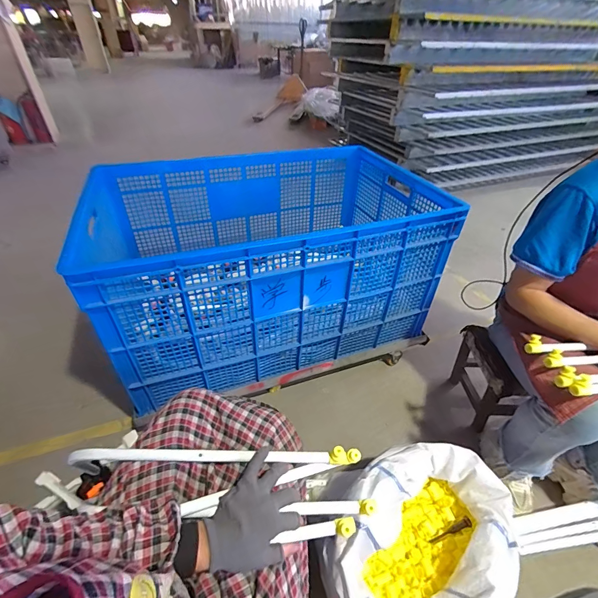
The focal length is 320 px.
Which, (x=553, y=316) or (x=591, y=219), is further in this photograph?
(x=553, y=316)

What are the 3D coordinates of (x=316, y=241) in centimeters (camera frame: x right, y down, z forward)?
(4.3, -13.9, 77.9)

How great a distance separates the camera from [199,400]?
575 mm

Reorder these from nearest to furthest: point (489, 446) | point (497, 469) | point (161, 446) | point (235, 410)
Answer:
point (161, 446)
point (235, 410)
point (497, 469)
point (489, 446)

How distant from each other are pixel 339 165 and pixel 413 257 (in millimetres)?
665

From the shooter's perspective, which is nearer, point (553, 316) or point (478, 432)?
point (553, 316)

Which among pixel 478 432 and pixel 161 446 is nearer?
pixel 161 446

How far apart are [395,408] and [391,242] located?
57.8 centimetres

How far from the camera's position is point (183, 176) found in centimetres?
118.3

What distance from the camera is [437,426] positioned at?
1.051m

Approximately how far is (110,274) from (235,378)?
0.494 metres

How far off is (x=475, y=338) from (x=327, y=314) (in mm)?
465

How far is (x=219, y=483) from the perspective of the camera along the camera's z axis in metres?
0.516

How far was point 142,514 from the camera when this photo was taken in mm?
400

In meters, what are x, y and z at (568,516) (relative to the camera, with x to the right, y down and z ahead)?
(0.638, 0.515, 0.766)

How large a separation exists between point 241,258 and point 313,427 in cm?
59.0

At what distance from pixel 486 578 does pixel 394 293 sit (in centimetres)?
68.5

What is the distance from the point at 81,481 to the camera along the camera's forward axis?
24.90 inches

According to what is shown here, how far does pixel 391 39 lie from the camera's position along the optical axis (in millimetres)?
2233

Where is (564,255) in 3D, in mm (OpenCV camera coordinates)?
(570, -95, 695)

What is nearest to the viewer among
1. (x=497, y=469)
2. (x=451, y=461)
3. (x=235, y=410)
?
(x=235, y=410)

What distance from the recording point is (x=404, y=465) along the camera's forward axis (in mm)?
696

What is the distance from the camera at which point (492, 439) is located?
38.18 inches
